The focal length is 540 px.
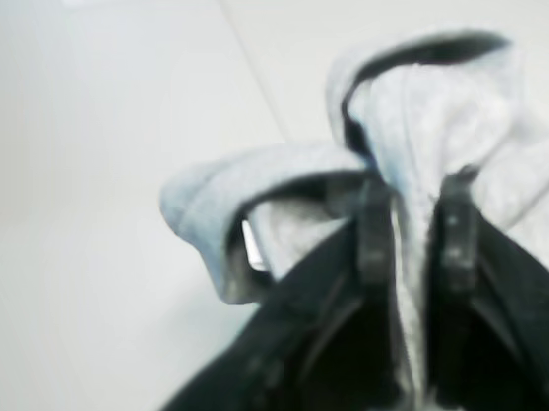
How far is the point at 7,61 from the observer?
0.445m

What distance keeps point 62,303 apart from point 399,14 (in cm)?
32.8

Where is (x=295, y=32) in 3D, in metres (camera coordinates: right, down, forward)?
(0.019, -0.135, 0.447)

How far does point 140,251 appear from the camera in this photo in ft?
1.142

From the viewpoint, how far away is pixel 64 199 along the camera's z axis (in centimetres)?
37.3

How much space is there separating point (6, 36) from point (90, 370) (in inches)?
10.58

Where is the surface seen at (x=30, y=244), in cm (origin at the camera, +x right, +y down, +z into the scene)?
(-13.4, 2.4, 35.6)

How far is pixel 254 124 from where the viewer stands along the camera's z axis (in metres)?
0.397

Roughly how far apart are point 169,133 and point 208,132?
0.080 feet

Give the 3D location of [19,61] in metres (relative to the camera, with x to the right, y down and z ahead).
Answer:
(-0.168, -0.098, 0.443)

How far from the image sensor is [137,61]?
43.8 centimetres

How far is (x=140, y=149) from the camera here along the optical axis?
39.0cm

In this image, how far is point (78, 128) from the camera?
0.405 metres

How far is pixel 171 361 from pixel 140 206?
10.3 cm

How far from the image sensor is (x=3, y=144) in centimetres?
40.1

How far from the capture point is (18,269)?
34.8 cm

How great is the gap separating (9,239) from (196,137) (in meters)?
0.122
